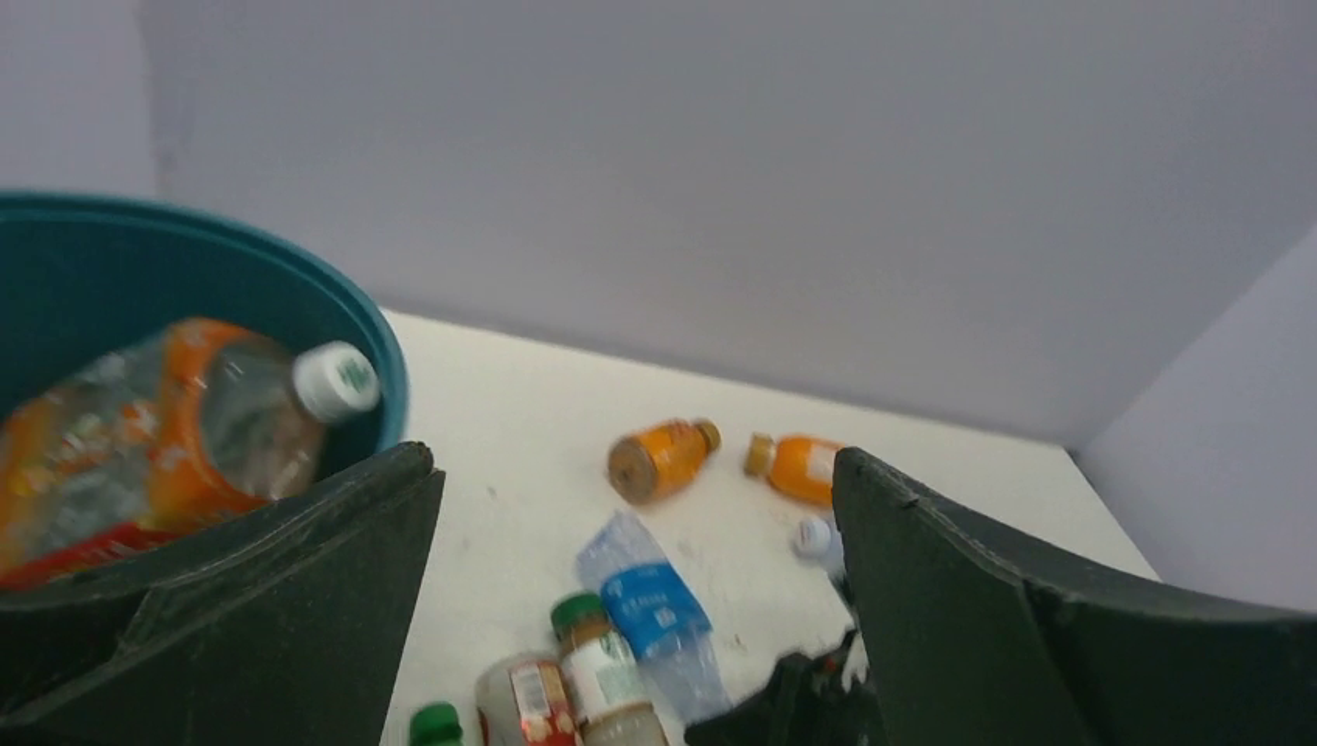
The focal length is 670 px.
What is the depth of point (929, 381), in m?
0.869
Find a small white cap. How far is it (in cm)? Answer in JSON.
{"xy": [811, 543], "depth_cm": 62.2}
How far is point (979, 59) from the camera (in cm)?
60.4
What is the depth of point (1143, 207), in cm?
72.0
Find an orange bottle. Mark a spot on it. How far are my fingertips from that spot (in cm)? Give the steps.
Where the fingertips would meet: pixel (631, 458), depth ≈ 14.9 cm
Orange bottle: pixel (792, 462), depth ≈ 67.5 cm
Forward = object depth − fingertip depth = 67.5 − 14.9 = 52.6 cm
Right of the fingertips ≈ 14.4 cm
Down from the fingertips ≈ 6.4 cm
Distance = √(forward² + right² + down²) = √(52.6² + 14.4² + 6.4²) = 54.9 cm
